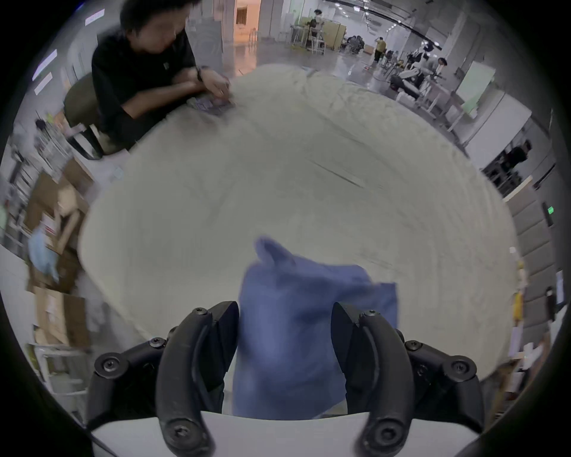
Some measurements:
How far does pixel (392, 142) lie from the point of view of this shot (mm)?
393 mm.

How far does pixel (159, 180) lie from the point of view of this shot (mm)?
259 mm.

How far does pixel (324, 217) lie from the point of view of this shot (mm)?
269 mm.

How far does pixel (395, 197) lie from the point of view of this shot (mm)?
305 mm.

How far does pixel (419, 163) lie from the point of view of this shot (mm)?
376 mm.

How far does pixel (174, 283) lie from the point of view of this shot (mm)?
193 mm.

